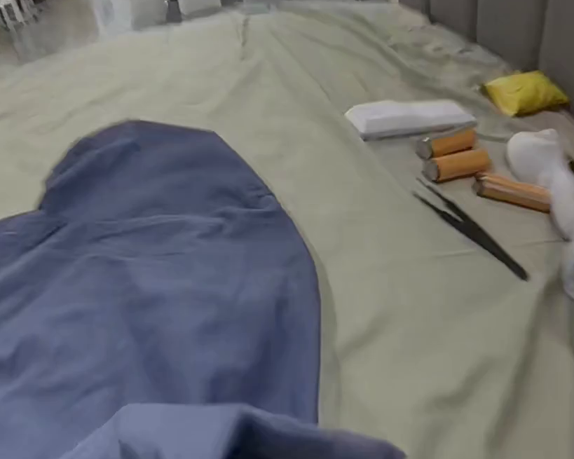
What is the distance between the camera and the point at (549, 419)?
19.6cm or so.
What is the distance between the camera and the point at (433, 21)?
73.9cm or so.
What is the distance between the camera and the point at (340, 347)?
23.3cm or so.
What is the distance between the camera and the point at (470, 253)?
29.1cm or so.
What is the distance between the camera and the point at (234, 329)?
23.8cm or so.
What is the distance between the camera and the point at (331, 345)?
23.4cm or so.
